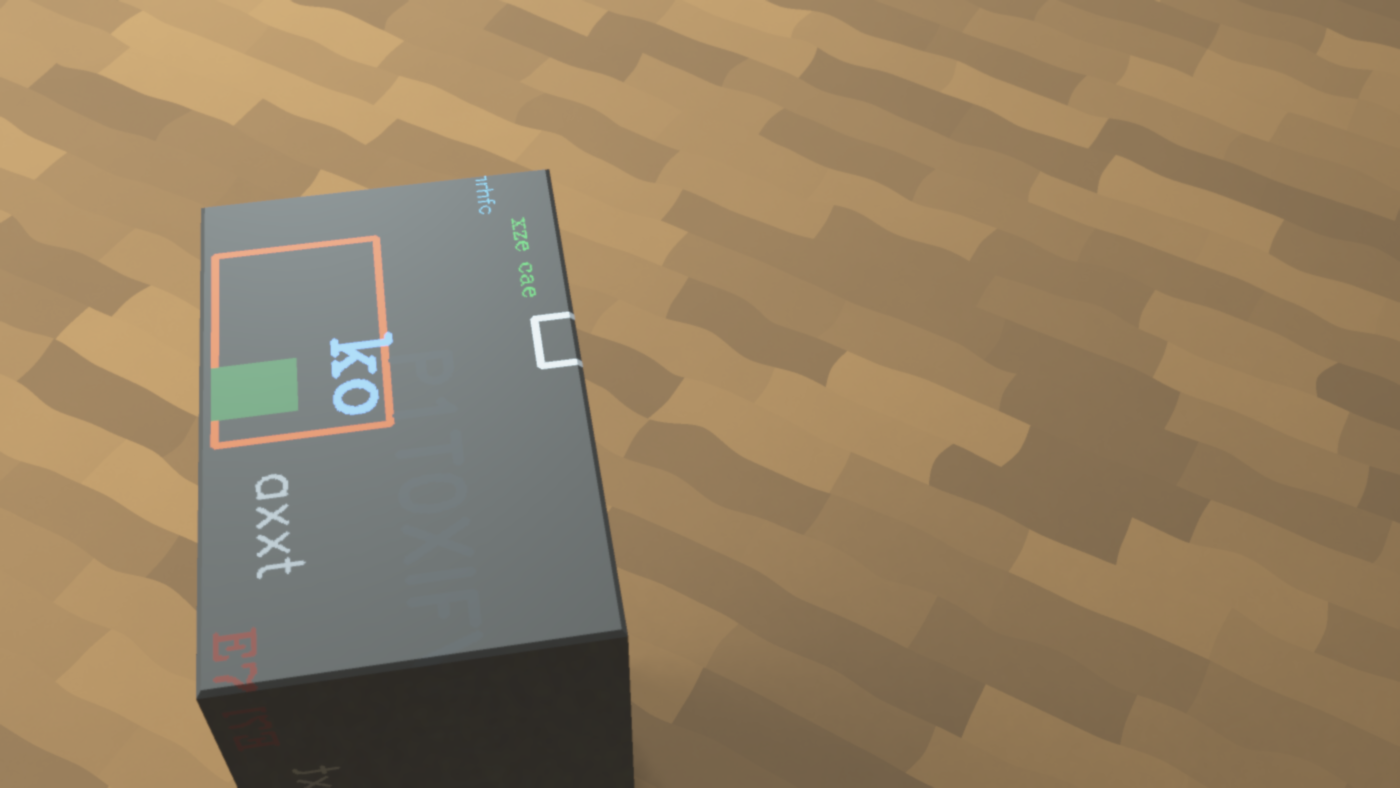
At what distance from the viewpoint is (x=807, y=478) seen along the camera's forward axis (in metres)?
0.449

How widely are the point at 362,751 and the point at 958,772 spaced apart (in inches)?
7.70

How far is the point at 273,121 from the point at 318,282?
285mm

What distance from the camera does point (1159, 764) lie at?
1.311ft

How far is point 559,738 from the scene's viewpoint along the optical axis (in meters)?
0.247

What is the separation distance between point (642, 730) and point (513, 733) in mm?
164

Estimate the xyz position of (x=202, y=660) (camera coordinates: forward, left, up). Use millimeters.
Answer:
(223, 66, -35)

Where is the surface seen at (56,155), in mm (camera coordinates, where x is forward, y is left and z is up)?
(521, 199, 74)

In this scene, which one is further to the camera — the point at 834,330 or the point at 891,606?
the point at 834,330

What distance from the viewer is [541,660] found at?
0.749ft

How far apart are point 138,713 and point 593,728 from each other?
200mm

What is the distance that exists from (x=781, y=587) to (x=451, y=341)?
0.621 ft

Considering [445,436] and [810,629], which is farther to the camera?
[810,629]

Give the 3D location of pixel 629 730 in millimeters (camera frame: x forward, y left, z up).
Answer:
(249, 10, -50)

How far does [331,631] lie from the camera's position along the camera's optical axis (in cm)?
22.6

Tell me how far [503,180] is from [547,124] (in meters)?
0.258

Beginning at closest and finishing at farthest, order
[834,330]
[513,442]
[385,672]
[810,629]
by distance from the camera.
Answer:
[385,672] → [513,442] → [810,629] → [834,330]

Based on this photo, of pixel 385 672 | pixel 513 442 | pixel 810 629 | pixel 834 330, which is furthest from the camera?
pixel 834 330

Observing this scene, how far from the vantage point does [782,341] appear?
0.478 meters

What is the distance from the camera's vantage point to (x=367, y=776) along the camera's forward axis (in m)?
0.246

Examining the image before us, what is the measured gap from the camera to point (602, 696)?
239 mm

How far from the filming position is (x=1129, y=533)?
0.440 m

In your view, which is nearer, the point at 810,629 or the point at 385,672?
the point at 385,672
